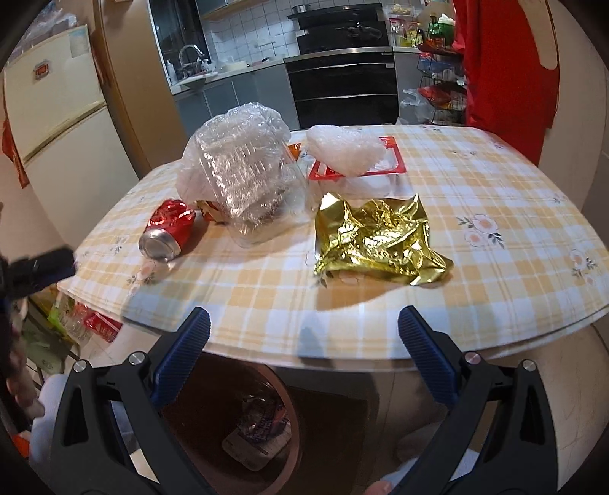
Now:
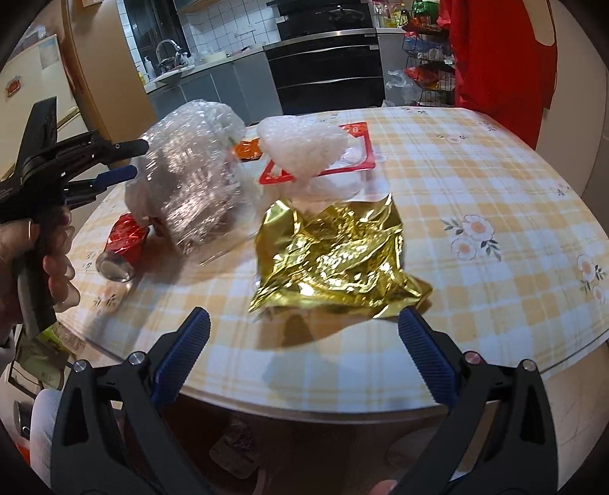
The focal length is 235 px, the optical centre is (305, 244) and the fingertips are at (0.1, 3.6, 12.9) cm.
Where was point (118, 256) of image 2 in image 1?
[167, 235]
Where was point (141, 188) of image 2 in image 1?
[197, 174]
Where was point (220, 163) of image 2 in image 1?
[279, 158]
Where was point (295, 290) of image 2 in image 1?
[348, 261]
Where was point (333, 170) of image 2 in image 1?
[373, 172]
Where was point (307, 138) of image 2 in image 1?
[357, 144]
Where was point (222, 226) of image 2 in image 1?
[277, 211]
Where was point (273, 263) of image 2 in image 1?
[329, 240]
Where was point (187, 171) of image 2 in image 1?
[247, 162]
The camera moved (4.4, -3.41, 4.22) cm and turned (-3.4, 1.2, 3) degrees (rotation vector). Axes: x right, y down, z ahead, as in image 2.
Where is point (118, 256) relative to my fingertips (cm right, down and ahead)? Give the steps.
In image 1: (167, 235)
Lens distortion: too large to triangulate
Depth by eye ~ 22.5 cm
Right of the camera ~ -23.4 cm
Down from the camera ~ 1.6 cm
From the fingertips = (right, down, depth) - fingertips = (-23.4, 1.6, 22.5) - (0.1, 3.6, 12.9) = (-23.5, -2.0, 9.6) cm
Would closing now pinch that exact spot? no
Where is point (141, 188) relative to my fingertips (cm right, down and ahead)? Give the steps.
In image 1: (197, 174)
Lens distortion: too large to triangulate
Depth by eye ~ 22.1 cm
Right of the camera ~ -19.3 cm
Down from the camera ~ -6.5 cm
From the fingertips = (right, down, depth) - fingertips = (-19.3, -6.5, 22.1) - (0.1, 3.6, 12.9) = (-19.4, -10.1, 9.2) cm
Would closing now pinch that exact spot? no
